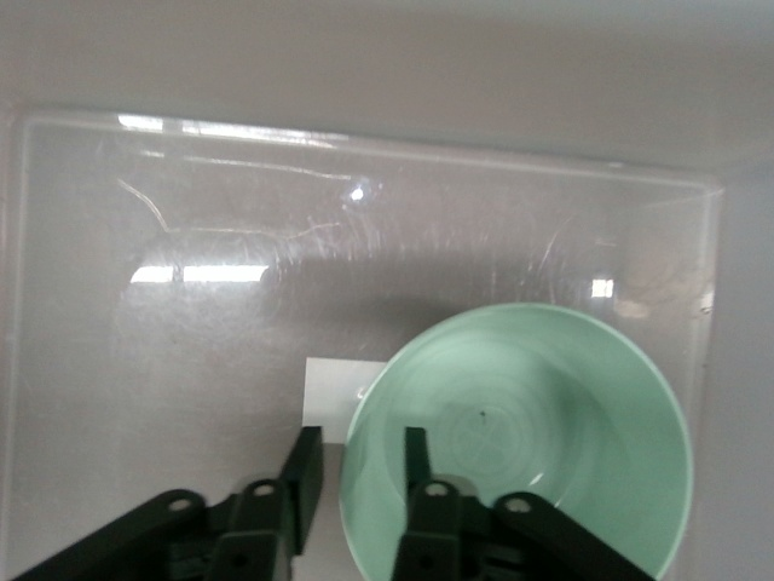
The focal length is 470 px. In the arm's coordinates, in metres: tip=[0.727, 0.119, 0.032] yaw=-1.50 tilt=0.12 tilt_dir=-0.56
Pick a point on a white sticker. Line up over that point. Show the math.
White sticker: pixel (333, 389)
Where the gripper would land: (361, 460)
Gap right in the image ≈ -0.010 m
Gap up in the image ≈ 0.024 m
Image right, in the arm's axes = (cos(yaw), sin(yaw)) = (cos(-1.50), sin(-1.50)) = (0.071, -0.997)
Image up, in the arm's axes = (-sin(yaw), cos(yaw)) = (0.997, 0.071)
Move = gap right * image right + gap up * image up = -0.010 * (0.071, -0.997) + 0.024 * (0.997, 0.071) = (0.023, 0.012) m
New position = tip + move = (0.727, 0.119) + (0.023, 0.012) = (0.750, 0.131) m
Length of the move = sqrt(0.023^2 + 0.012^2) = 0.026 m
Lined up to begin with (within 0.02 m)? 0.026 >= 0.02, so no
